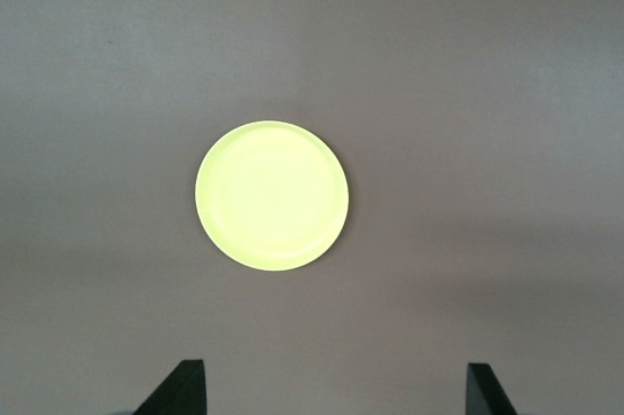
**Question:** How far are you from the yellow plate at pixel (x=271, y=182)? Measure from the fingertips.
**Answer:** 41 cm.

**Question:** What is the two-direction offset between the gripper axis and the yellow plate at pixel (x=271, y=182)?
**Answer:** 11 cm to the left; 5 cm up.

